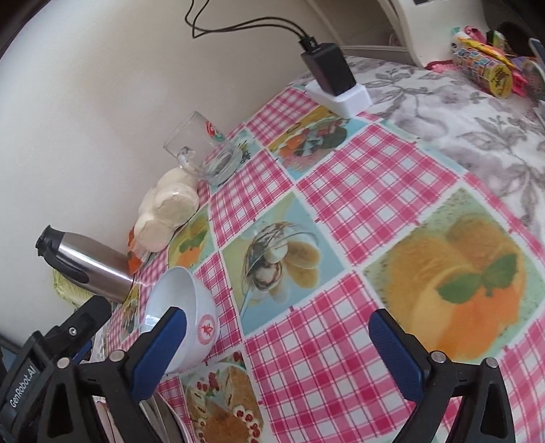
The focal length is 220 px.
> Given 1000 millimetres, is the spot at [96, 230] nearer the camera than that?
yes
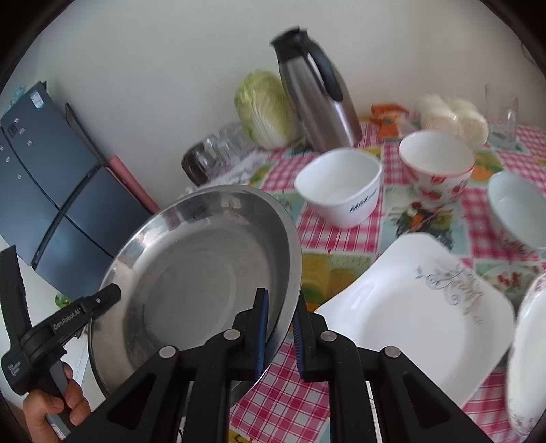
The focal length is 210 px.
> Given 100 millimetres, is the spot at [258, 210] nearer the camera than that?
no
